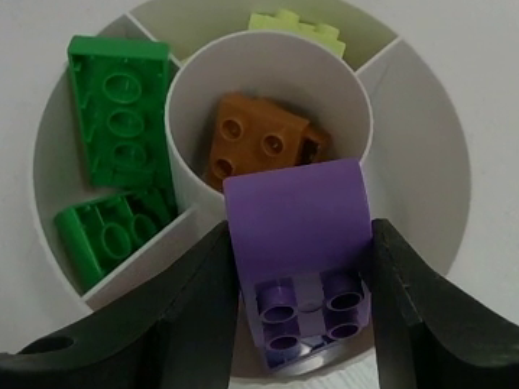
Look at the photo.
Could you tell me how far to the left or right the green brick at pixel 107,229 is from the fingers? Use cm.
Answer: 7.0 cm left, roughly.
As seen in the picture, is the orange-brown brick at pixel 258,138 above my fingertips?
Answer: Yes.
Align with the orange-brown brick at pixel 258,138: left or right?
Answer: Looks like left.
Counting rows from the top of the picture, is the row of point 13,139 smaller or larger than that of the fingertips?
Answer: The row number is smaller for point 13,139.
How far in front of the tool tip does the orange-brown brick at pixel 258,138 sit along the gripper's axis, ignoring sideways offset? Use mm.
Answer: 55 mm more.
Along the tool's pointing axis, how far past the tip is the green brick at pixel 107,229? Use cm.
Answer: Around 2.6 cm forward.
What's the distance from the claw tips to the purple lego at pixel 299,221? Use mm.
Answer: About 22 mm from the purple lego at pixel 299,221.
